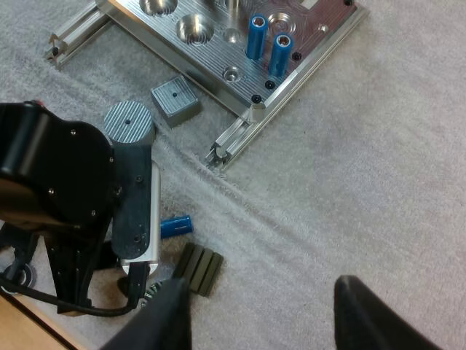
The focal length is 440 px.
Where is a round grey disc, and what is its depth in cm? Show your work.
Pixel: (128, 120)
Endpoints: (104, 121), (152, 122)
Size in the image = √((152 - 104)² + (122 - 121)²) = 48 px
Physical size ≈ 5.0 cm
Distance from the camera = focal length · physical size / size in the image = 440 · 5.0 / 48 = 45.8 cm
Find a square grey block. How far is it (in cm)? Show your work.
Pixel: (175, 100)
Endpoints: (165, 83), (187, 119)
Size in the image = √((187 - 165)² + (119 - 83)²) = 42 px
Physical size ≈ 4.6 cm
Distance from the camera = focal length · physical size / size in the image = 440 · 4.6 / 42 = 48.2 cm
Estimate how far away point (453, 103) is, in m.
0.529
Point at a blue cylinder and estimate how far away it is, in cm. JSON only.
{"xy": [258, 23], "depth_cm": 43.6}
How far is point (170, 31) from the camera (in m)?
0.472
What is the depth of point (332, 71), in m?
0.535
